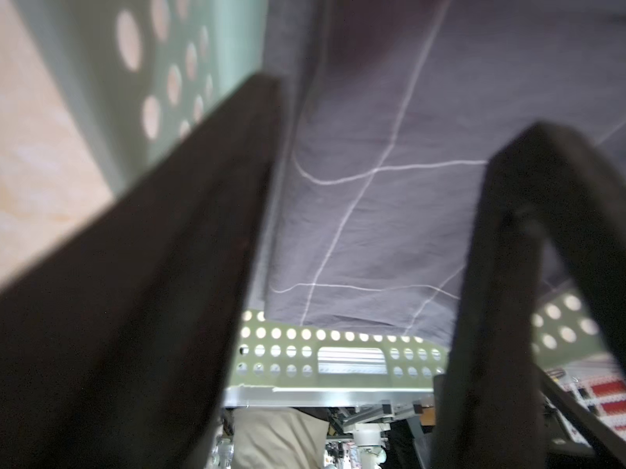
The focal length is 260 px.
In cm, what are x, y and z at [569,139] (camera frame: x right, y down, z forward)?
(6.5, -2.3, 7.2)

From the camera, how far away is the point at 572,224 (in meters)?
0.062

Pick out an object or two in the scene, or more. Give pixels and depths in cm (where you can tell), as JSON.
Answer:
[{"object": "green holed wall", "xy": [323, 356]}, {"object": "folded pillowcase", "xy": [386, 223], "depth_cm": 13.9}]

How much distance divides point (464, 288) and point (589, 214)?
3.4 centimetres

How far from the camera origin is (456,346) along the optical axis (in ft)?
0.258

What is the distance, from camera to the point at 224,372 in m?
0.076

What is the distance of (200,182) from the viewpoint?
0.058 metres

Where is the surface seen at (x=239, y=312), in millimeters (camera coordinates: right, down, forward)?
(-22, 22, 77)

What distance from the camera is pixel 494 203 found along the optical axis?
8.1cm

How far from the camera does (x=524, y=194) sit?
2.89 inches

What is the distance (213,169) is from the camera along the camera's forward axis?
0.060 metres

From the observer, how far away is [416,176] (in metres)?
0.118
